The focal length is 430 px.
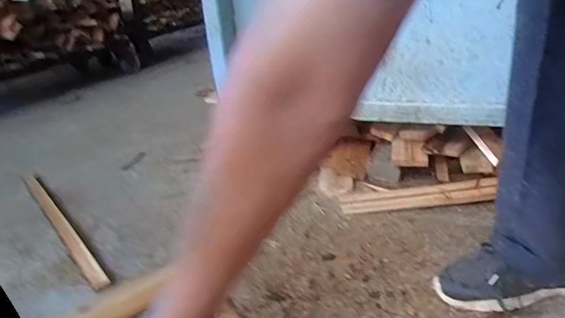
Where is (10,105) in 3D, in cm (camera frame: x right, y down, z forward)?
(-133.8, -26.2, 210.6)

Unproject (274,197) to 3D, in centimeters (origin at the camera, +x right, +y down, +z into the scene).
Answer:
(-0.5, 2.6, 29.2)

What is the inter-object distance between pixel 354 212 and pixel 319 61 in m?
0.621

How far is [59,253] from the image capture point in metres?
0.787

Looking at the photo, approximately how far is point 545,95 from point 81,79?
2363 millimetres

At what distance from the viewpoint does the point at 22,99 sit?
7.012 ft

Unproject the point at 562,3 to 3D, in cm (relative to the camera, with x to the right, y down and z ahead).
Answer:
(23.8, -13.2, 36.3)

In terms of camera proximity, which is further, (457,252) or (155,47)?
(155,47)

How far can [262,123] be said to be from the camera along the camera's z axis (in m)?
0.250

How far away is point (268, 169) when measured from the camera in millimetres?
271

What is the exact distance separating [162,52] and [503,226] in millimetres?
2581

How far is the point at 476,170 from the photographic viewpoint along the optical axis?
2.753 ft

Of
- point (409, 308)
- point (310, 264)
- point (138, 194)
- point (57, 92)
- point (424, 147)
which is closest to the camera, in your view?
point (409, 308)

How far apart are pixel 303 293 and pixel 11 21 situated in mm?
1840

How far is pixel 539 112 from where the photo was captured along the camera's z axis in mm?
413

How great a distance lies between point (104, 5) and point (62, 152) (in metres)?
1.251

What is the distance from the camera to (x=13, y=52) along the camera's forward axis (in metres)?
1.794

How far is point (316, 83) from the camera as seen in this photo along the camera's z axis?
0.241m

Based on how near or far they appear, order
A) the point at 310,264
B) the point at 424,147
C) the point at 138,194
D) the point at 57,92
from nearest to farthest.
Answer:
the point at 310,264 < the point at 424,147 < the point at 138,194 < the point at 57,92

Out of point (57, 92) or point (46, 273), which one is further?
point (57, 92)

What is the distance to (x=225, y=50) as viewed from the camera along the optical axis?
37.78 inches

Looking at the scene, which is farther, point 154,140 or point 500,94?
point 154,140

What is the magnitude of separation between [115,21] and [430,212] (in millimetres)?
2031
